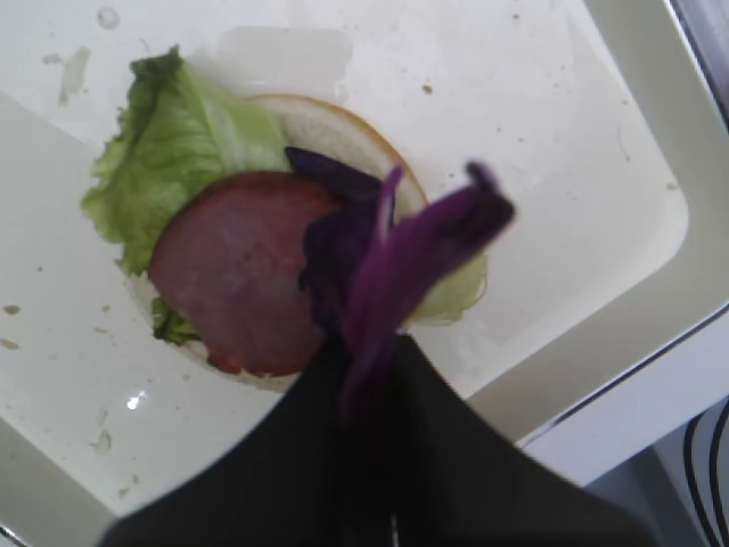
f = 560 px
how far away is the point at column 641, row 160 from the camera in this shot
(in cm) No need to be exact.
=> Around 19 cm.
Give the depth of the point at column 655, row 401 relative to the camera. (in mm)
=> The camera is 223 mm from the point at column 655, row 401.
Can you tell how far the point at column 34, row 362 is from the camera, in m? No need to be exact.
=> About 0.19 m from the camera.
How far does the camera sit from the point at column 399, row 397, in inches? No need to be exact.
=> The point at column 399, row 397 sits about 4 in away.
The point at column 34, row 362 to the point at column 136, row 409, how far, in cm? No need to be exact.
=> About 4 cm, straight-line.
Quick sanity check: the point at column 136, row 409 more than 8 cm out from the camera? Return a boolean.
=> True
